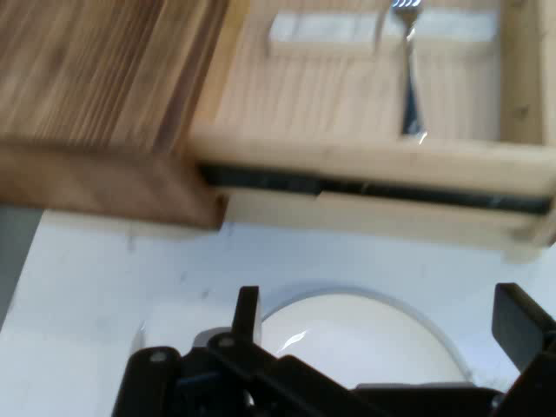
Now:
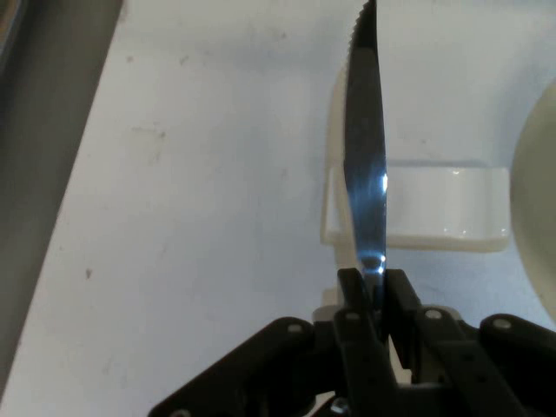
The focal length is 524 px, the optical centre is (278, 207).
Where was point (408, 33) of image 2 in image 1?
[169, 328]
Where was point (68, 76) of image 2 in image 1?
out of view
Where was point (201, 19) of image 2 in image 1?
[51, 317]
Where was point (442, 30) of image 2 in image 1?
[187, 327]
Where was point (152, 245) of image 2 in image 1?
out of view
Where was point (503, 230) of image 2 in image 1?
out of view
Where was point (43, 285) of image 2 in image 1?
out of view
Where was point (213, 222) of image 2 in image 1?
out of view
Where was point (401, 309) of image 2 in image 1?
on the gripper
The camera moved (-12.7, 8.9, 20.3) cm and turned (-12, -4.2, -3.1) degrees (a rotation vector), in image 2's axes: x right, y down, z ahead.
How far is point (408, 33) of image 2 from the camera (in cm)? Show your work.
In image 1: (169, 328)
Lens distortion: small
Corrected for the turn = (169, 328) rotated by (12, 4.2, 3.1) degrees = (208, 211)
Parallax in x = 208 − 408 = -200 px
Pixels from centre = 208 − 278 = -70 px
Depth = (focal length × move right − pixels from centre × move ahead) / parallax = (524 × (-12.7) − (-70) × 20.3) / (-200) = (-6654.8 − (-1421)) / (-200) = -5233.8 / (-200) = 26.2 cm
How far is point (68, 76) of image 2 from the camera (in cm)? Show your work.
In image 1: out of view, so can't triangulate
Depth by eye ≈ 34.4 cm
